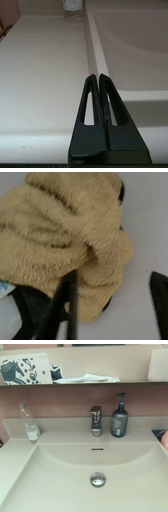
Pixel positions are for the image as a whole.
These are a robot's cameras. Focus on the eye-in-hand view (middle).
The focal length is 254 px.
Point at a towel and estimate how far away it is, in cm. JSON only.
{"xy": [59, 234], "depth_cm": 16.9}
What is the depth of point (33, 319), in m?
0.226
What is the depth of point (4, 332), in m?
0.231
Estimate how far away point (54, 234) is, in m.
0.170
